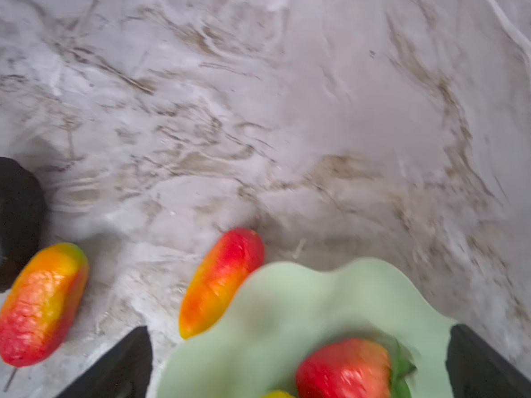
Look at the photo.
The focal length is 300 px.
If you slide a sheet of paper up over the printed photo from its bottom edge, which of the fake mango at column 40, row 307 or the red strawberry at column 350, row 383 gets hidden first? The red strawberry
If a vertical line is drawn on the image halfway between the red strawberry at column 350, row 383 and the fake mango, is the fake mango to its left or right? Left
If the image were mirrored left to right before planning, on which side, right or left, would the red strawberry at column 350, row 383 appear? Left
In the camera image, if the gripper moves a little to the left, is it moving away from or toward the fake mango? Toward
